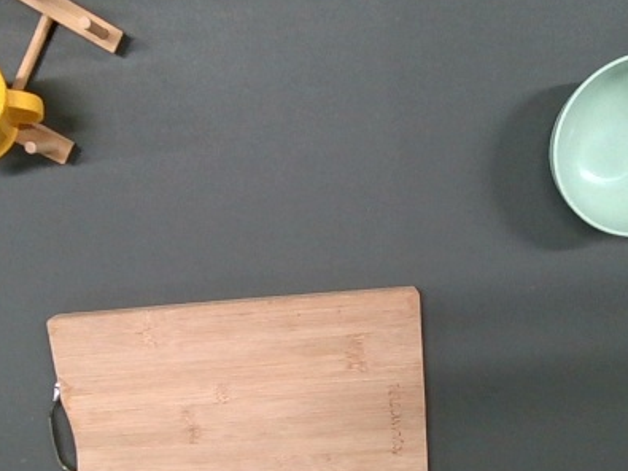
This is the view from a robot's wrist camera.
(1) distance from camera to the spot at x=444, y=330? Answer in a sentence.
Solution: The range from the camera to the spot at x=444, y=330 is 55 cm.
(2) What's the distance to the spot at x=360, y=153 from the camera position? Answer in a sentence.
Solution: The camera's distance to the spot at x=360, y=153 comes out to 53 cm.
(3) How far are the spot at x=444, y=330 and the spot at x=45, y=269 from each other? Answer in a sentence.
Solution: The distance separating the spot at x=444, y=330 and the spot at x=45, y=269 is roughly 36 cm.
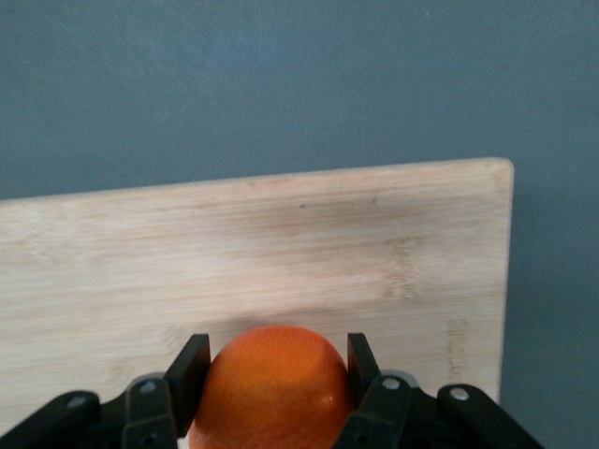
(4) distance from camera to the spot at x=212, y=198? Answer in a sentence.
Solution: The range from the camera to the spot at x=212, y=198 is 18 cm.
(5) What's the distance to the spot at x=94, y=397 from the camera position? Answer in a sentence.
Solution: The camera's distance to the spot at x=94, y=397 comes out to 11 cm.
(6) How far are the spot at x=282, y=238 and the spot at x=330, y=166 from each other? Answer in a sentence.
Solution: The distance separating the spot at x=282, y=238 and the spot at x=330, y=166 is roughly 4 cm.
